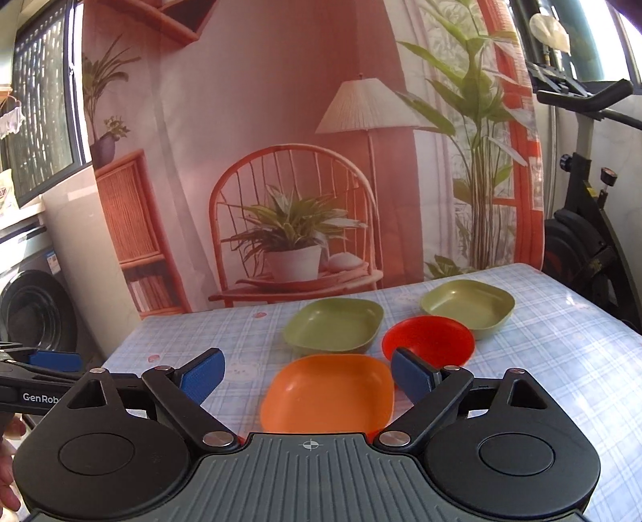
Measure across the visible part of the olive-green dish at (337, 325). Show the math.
True size ≈ 14.9 cm
Edges: (285, 327), (380, 324)
Apparent size = √((380 − 285)² + (327 − 324)²) = 95 px
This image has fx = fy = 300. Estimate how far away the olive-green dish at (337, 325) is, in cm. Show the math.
Depth = focal length × true size / apparent size = 300 × 14.9 / 95 = 47.1 cm
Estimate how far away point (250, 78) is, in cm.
56.6
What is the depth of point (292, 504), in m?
0.040
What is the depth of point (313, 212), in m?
0.695
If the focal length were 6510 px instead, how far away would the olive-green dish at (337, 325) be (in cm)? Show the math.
Depth = focal length × true size / apparent size = 6510 × 14.9 / 95 = 1021.0 cm
